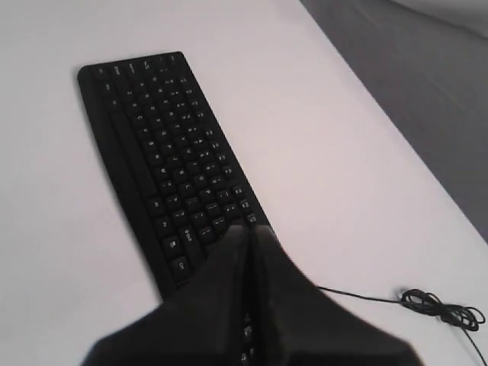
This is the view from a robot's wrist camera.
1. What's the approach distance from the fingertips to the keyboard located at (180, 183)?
30 cm
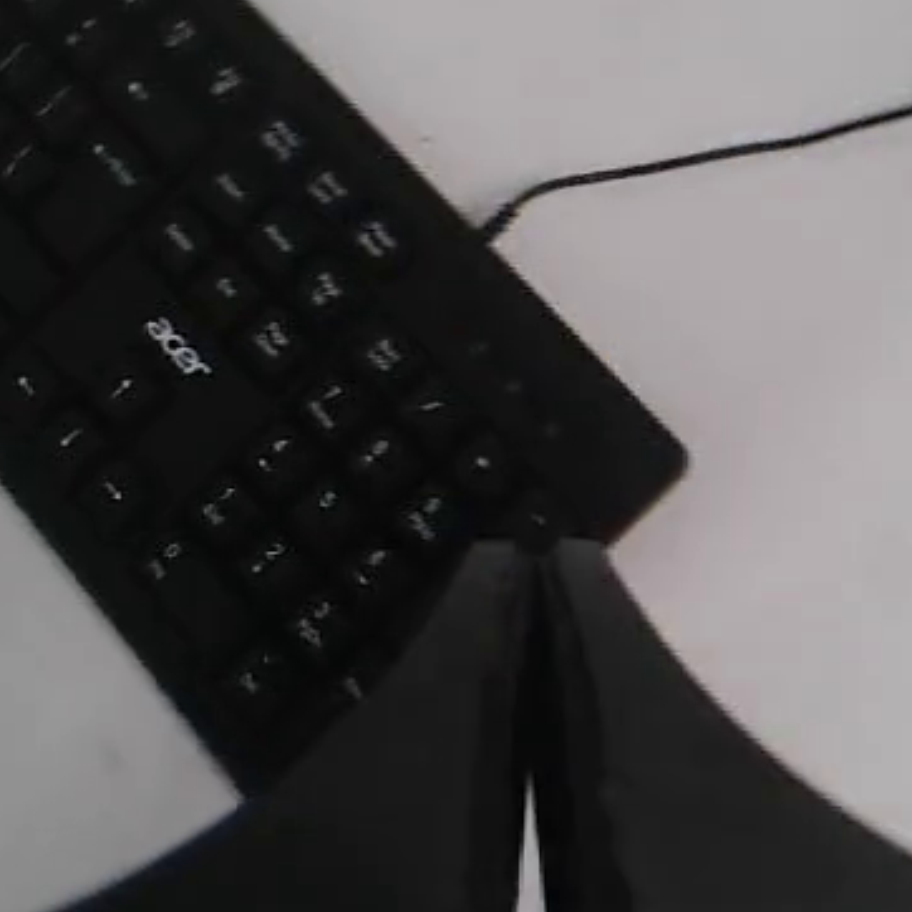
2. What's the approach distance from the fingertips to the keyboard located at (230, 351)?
20 cm
